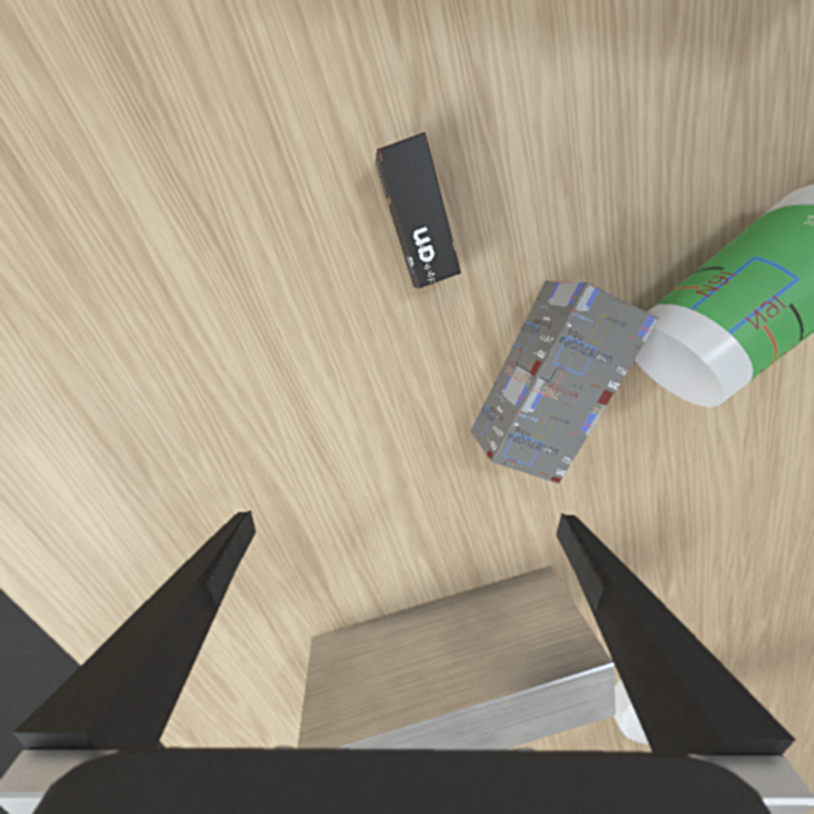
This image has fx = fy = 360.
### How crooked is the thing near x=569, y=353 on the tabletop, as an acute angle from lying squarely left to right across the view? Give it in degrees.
68

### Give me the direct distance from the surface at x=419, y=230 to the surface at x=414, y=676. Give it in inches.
10

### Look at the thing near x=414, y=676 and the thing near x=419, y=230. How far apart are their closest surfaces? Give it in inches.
8

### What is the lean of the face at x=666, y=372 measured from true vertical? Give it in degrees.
0

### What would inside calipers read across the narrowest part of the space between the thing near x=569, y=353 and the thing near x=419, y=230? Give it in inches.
2

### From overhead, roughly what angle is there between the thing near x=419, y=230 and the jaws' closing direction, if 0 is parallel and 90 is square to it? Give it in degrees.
71

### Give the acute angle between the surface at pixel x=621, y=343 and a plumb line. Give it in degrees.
90

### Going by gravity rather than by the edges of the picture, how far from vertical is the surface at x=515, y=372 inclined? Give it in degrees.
0

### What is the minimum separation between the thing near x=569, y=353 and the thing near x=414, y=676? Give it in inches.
4

